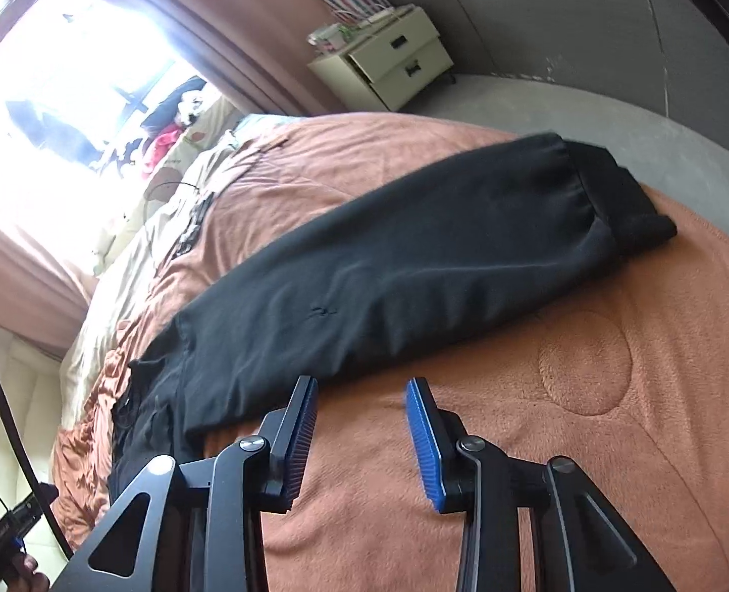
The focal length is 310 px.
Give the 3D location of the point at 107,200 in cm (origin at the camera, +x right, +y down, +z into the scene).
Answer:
(-138.9, -54.5, 128.7)

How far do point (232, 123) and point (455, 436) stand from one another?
1.626 metres

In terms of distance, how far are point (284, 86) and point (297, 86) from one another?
0.188 ft

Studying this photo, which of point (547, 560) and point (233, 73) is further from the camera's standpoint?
point (233, 73)

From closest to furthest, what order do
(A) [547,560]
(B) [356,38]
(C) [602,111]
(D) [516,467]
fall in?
(A) [547,560] < (D) [516,467] < (C) [602,111] < (B) [356,38]

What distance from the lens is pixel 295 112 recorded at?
130.0cm

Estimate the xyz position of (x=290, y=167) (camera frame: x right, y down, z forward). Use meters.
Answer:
(-0.098, -0.170, 0.397)

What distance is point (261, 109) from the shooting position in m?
1.254

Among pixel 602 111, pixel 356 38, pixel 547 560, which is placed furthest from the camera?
pixel 356 38

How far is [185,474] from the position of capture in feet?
0.227

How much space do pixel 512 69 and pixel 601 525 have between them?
1374 millimetres

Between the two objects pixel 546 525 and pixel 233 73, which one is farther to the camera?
pixel 233 73

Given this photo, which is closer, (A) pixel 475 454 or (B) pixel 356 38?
(A) pixel 475 454

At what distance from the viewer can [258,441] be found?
3.05 inches

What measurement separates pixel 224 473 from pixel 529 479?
0.078 m

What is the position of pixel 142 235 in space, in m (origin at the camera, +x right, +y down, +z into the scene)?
(-0.787, -0.224, 0.938)

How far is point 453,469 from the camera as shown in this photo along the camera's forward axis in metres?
0.073

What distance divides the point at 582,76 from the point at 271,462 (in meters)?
1.227

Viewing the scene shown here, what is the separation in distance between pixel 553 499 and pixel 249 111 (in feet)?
5.241

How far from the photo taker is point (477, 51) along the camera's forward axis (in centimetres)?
95.9

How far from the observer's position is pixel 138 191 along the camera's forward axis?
1.285 m

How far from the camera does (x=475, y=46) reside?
93.7 centimetres

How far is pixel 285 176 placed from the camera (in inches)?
15.47
